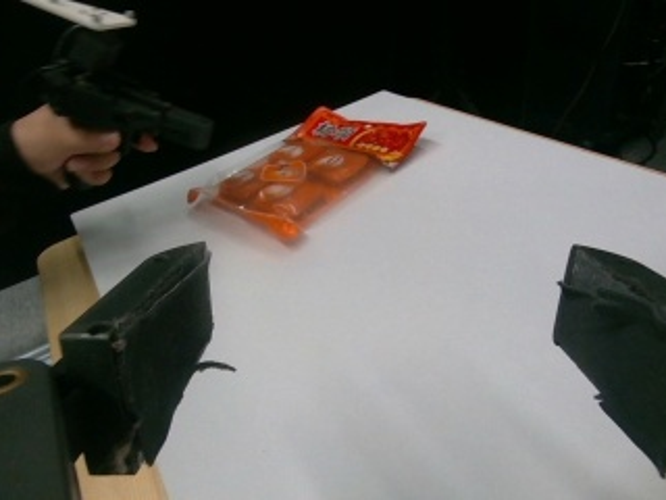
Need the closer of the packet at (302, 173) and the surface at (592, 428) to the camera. the surface at (592, 428)
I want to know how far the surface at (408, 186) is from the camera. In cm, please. about 49 cm
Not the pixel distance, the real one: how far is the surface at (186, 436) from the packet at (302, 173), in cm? about 31 cm
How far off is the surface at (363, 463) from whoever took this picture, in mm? about 261 mm
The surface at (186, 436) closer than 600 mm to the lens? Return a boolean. true
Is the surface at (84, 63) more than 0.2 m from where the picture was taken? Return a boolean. true
